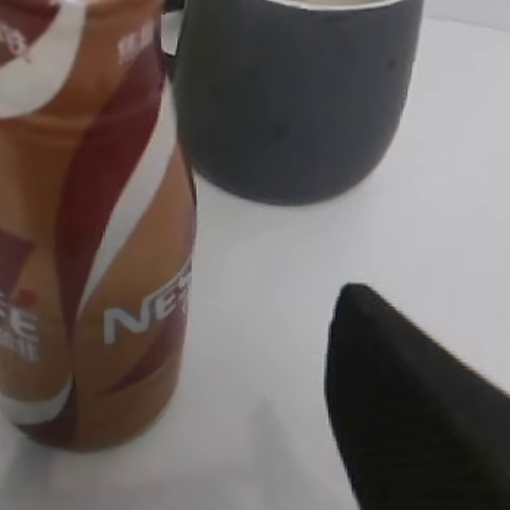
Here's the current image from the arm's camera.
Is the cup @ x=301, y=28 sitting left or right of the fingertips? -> right
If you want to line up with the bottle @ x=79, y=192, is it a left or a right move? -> left
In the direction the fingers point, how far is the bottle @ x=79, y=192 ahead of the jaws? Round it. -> 3cm
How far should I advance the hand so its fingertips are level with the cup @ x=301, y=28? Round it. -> 12cm
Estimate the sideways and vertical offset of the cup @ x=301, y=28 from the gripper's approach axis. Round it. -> right by 5cm, up by 3cm
